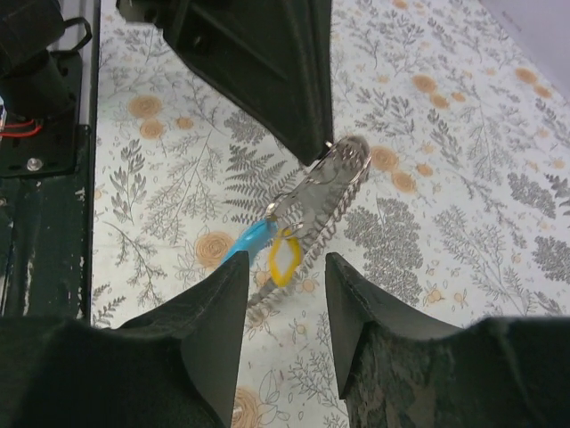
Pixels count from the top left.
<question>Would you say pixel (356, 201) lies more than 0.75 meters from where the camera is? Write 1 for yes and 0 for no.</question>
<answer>0</answer>
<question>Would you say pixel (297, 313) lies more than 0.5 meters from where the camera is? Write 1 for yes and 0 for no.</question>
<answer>0</answer>
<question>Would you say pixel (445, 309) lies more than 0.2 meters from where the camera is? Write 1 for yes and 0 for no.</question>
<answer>1</answer>
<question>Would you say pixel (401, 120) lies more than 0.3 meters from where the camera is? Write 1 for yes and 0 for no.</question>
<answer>1</answer>
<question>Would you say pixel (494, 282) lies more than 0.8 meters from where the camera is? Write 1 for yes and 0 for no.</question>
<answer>0</answer>
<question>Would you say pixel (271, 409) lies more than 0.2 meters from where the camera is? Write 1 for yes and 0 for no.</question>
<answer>1</answer>
